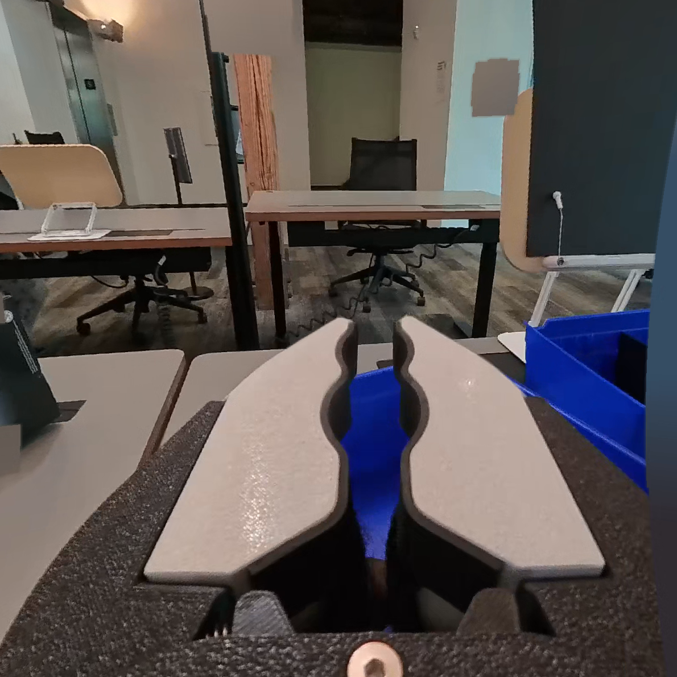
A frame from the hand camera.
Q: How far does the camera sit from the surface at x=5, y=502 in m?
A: 0.42 meters
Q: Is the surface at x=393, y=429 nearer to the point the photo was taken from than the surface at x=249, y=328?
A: yes
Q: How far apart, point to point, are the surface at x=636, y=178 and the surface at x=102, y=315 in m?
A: 2.93 meters
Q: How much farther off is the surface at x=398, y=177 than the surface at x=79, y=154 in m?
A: 1.48 meters
